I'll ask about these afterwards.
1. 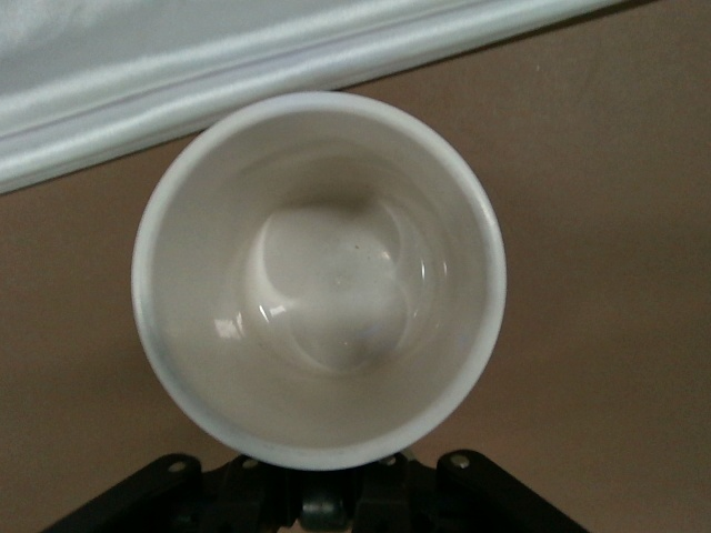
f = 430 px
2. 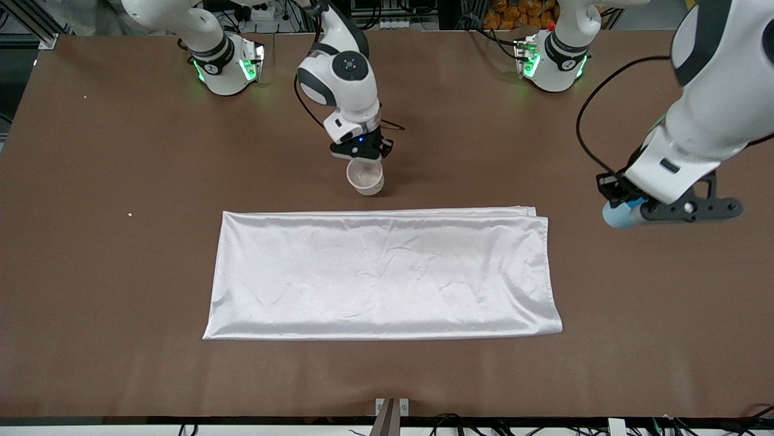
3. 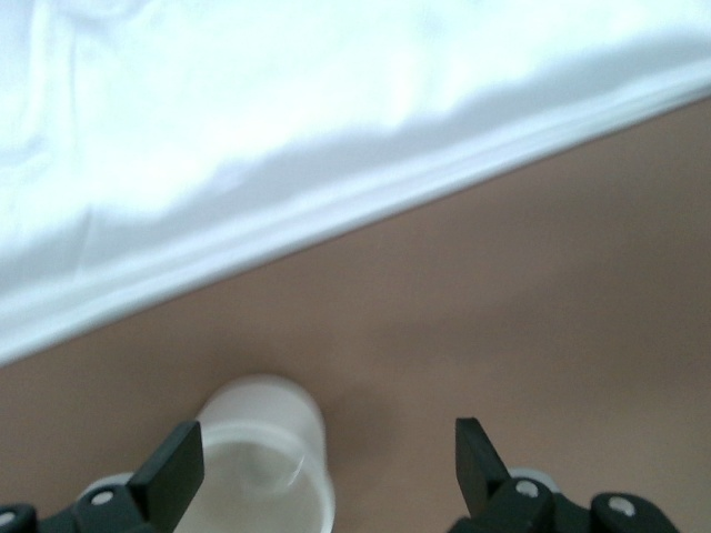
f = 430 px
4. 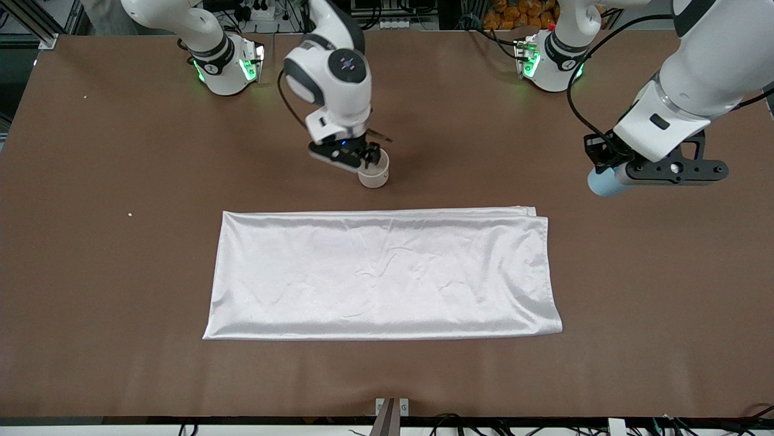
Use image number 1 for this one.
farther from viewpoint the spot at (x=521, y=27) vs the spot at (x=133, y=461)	The spot at (x=133, y=461)
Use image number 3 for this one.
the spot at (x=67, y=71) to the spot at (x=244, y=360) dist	0.21 m
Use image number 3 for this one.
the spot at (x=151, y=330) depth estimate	0.28 m
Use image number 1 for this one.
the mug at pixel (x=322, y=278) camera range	0.19 m
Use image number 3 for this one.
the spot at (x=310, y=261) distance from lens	0.29 m
